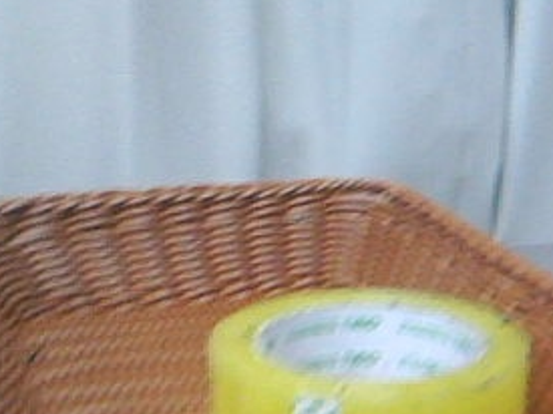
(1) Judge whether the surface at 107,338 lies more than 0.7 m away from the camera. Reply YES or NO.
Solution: NO.
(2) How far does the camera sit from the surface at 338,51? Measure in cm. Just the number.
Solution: 63.9
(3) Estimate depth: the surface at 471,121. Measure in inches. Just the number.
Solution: 25.7
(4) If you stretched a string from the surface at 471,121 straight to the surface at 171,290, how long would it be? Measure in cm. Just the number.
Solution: 24.4
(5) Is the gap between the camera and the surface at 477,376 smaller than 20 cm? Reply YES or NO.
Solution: NO.
